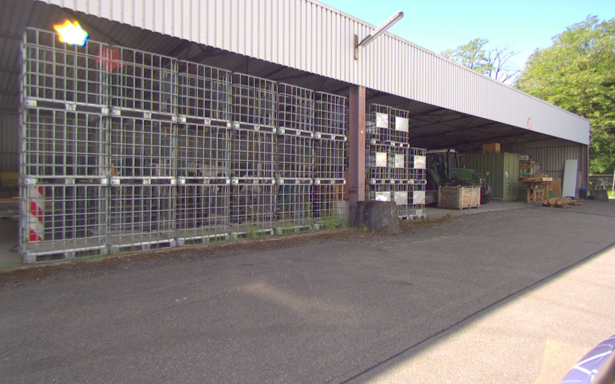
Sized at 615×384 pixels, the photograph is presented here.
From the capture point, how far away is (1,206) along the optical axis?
10.3 metres

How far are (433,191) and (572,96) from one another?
117ft

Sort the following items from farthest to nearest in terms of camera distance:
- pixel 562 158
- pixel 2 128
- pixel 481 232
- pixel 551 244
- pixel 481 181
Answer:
pixel 562 158 → pixel 481 181 → pixel 2 128 → pixel 481 232 → pixel 551 244

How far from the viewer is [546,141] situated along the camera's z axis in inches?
1235

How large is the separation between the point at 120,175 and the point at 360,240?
17.0 feet

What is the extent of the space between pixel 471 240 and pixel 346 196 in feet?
11.5

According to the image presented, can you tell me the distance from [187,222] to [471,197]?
1343 centimetres

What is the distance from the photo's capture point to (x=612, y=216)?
15.4m

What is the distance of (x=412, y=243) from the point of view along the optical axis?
8.43 m

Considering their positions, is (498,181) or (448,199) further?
(498,181)

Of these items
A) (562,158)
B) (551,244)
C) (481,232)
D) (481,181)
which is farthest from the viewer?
(562,158)

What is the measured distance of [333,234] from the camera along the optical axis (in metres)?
9.24

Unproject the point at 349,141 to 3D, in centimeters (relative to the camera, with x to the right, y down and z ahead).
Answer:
(120, -142, 1110)

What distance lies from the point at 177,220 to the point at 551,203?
20.4 metres

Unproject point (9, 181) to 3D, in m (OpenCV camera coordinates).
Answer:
(-11.86, -0.37, 14.34)

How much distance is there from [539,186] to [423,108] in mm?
7923

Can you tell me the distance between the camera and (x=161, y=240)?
22.4 feet

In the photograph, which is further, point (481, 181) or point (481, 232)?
point (481, 181)

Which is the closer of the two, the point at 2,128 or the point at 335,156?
the point at 335,156

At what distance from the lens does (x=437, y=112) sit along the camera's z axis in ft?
75.8

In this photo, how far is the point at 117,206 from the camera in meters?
7.23

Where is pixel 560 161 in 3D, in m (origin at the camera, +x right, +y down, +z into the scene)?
(19.31, -2.25, 30.70)

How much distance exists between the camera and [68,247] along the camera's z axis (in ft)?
19.7
